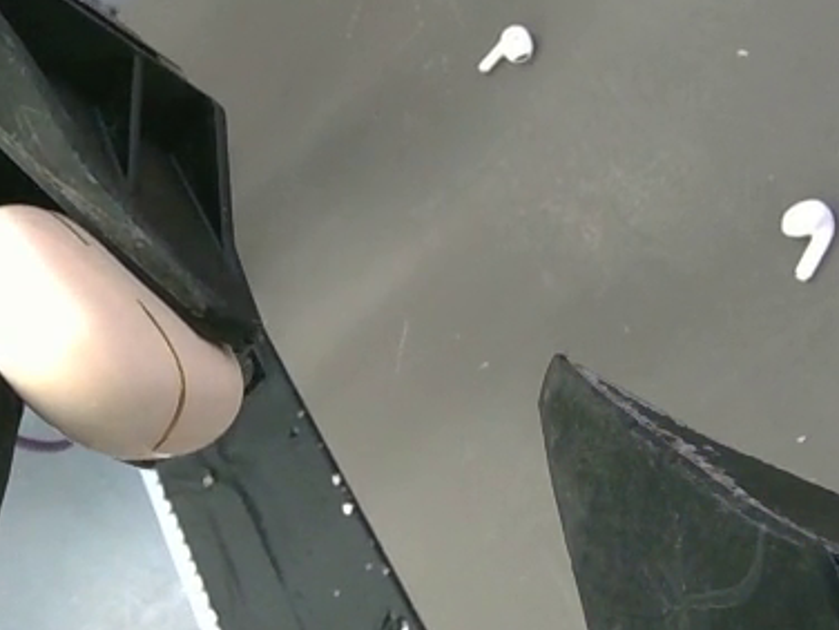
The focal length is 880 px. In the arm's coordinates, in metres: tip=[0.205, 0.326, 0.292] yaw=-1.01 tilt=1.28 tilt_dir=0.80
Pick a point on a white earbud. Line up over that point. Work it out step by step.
White earbud: pixel (806, 220)
Where the gripper would land: (699, 483)
Error right in the picture ≈ 0.058 m
Error up in the picture ≈ 0.100 m
Picture right, in the arm's axes = (cos(yaw), sin(yaw)) = (cos(-1.01), sin(-1.01)) = (0.532, -0.847)
Picture up, in the arm's axes = (-sin(yaw), cos(yaw)) = (0.847, 0.532)
Move = error right × picture right + error up × picture up = 0.058 × (0.532, -0.847) + 0.100 × (0.847, 0.532) = (0.116, 0.004) m
New position = tip + move = (0.205, 0.326) + (0.116, 0.004) = (0.321, 0.330) m
Length of the move = √(0.116² + 0.004²) = 0.116 m
Lined up before moving (within 0.02 m)? 0.116 ≥ 0.02, so no
